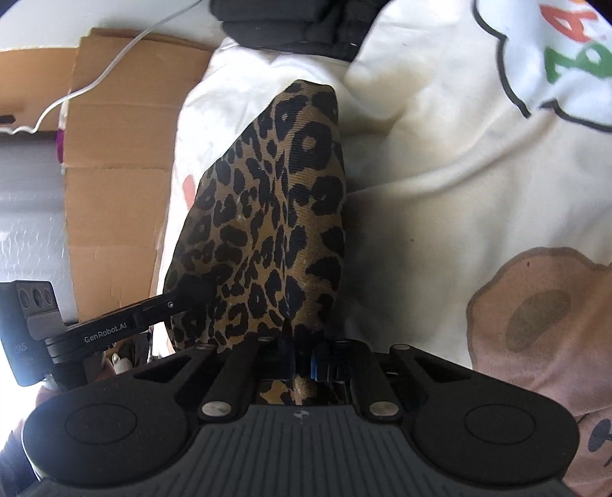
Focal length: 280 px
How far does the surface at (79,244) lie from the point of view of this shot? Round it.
Looks like 47 centimeters.
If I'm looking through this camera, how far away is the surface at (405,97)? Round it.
Roughly 13 centimeters.
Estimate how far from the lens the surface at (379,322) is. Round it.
It's roughly 15 centimeters from the lens.
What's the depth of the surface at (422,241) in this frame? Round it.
Maybe 13 centimeters.
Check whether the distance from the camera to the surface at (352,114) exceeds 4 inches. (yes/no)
Yes.
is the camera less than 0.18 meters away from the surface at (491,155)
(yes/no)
Yes.
